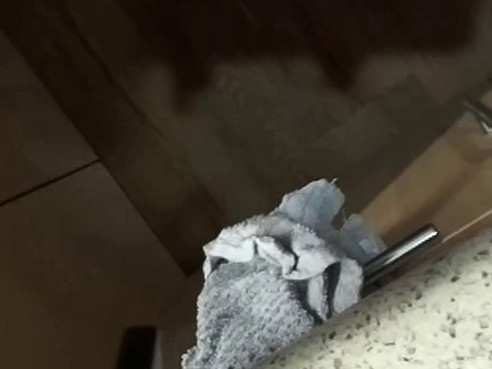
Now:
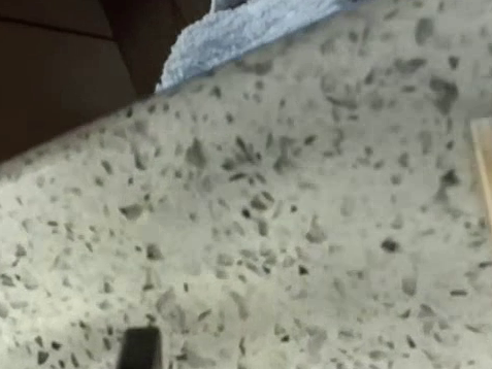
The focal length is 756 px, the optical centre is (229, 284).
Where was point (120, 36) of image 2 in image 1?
[101, 150]
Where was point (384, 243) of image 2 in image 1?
out of view
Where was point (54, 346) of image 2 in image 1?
out of view
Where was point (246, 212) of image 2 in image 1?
out of view
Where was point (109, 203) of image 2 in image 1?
out of view
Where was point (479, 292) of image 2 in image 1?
out of view
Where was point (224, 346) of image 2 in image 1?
out of view
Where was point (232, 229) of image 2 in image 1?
out of view
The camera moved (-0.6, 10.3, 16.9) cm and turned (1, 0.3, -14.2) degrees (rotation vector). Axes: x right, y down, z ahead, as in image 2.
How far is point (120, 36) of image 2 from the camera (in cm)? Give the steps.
In image 1: (101, 150)
Lens distortion: small
Corrected for the turn = (101, 150) rotated by (-1, -0.3, 14.2) degrees = (132, 136)
Parallax in y = 136 - 36 = 100 px
Pixels from centre = 136 - 284 = -148 px
Depth = (focal length * move down - pixels from centre * move ahead) / parallax = (756 * 10.3 - (-148) * 16.9) / 100 = (7786.8 - (-2501.2)) / 100 = 10288 / 100 = 102.9 cm
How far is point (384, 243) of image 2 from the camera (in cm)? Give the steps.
In image 1: out of view, so can't triangulate
Estimated depth ≈ 16.9 cm
